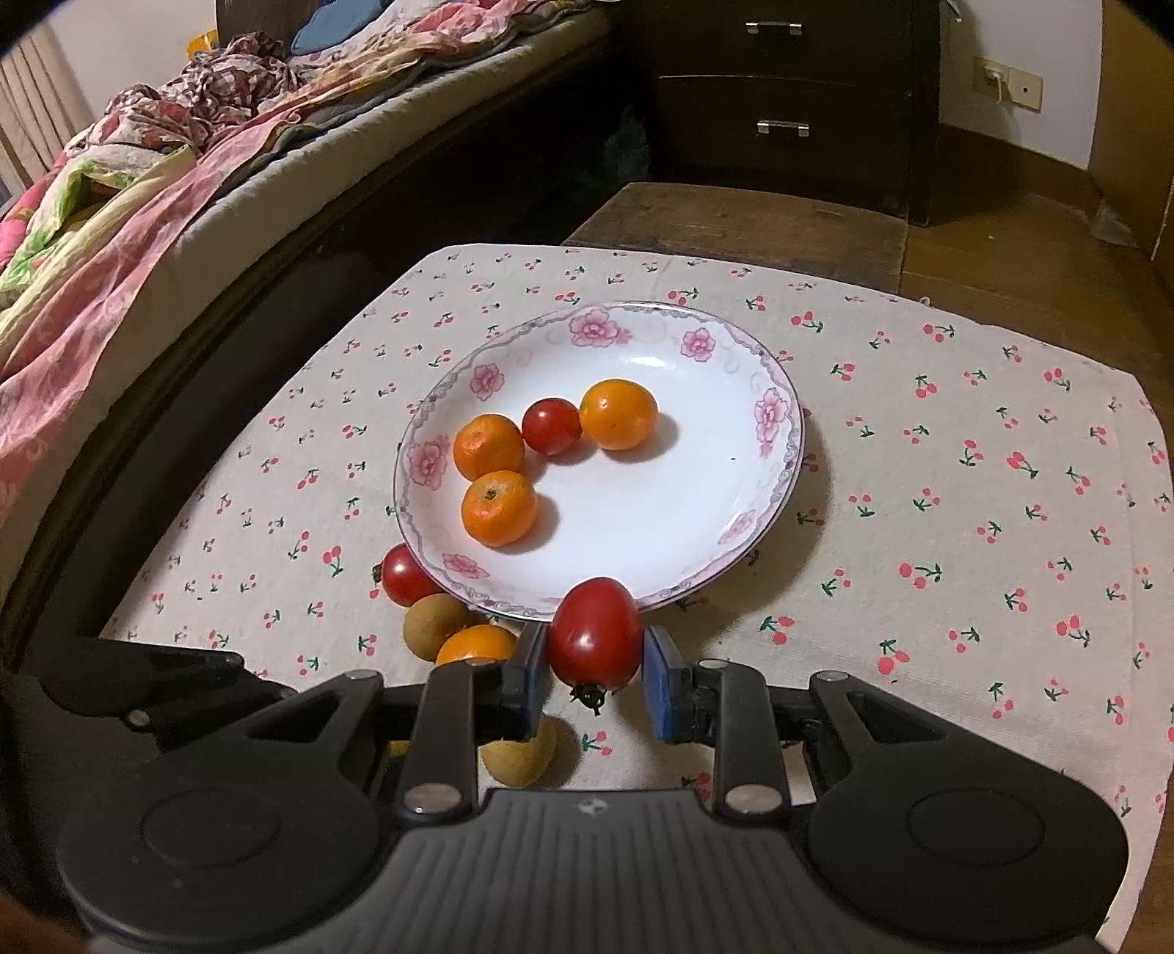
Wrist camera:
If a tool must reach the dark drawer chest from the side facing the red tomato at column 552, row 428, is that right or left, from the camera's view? left
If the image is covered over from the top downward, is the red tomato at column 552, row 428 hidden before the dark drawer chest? no
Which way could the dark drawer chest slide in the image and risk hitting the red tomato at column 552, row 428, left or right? left
